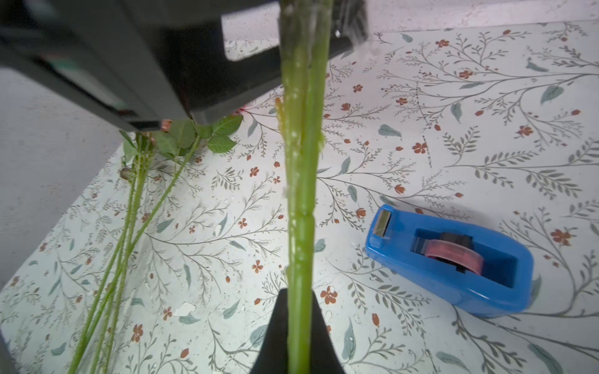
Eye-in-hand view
What's the distance from my viewpoint to point x=108, y=286 (centimeters)?
around 31.3 centimetres
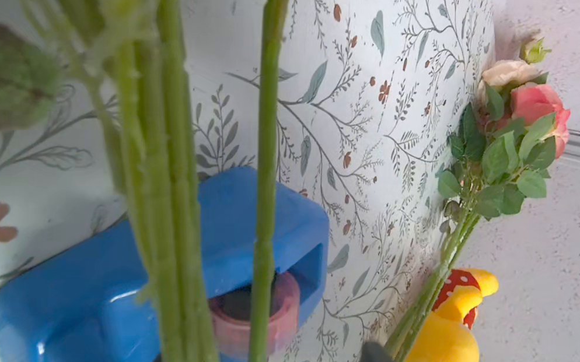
What's the distance from my viewpoint to point x=453, y=320 (centimeters)?
around 48.8 centimetres
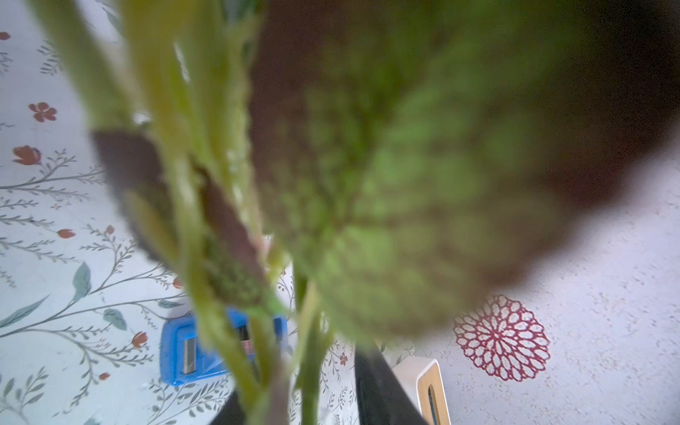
What's the distance from my viewpoint to point x=221, y=368 (centimeters)?
around 22.5 centimetres
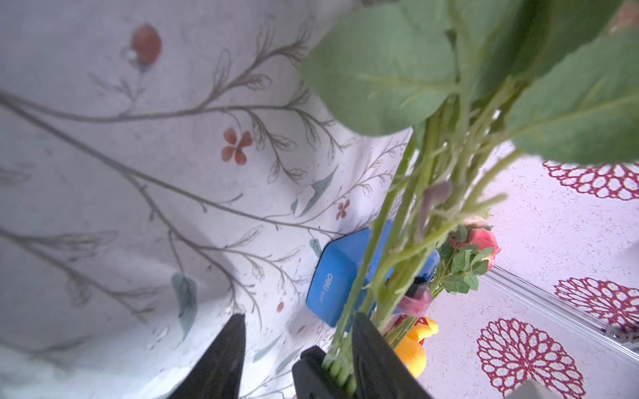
What's the distance from my viewpoint to point x=560, y=159 (centimeters)?
around 6.2 centimetres
